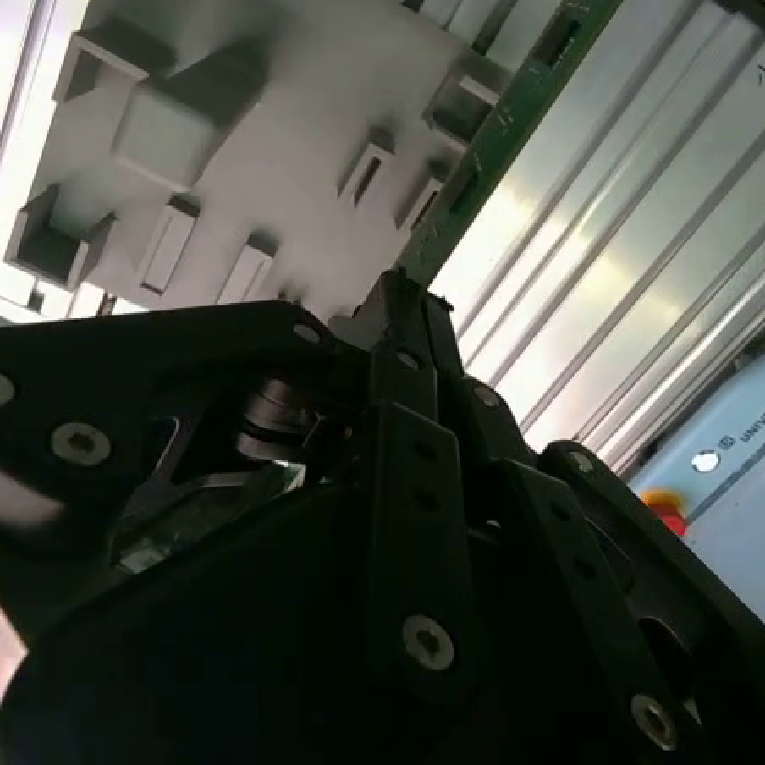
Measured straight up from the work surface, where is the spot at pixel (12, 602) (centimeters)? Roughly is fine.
~32 centimeters

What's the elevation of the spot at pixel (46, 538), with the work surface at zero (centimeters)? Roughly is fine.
~31 centimeters

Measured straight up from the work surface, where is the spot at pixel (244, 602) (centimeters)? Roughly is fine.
~32 centimeters

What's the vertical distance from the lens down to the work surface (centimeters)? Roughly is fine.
~36 centimeters

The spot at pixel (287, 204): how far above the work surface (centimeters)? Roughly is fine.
~0 centimeters

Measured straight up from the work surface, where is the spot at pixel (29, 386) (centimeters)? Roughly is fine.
~30 centimeters

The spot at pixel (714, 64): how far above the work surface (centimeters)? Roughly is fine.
~0 centimeters

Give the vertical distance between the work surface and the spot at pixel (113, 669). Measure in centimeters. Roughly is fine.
~33 centimeters

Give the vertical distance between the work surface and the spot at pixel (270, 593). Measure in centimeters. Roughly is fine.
~31 centimeters

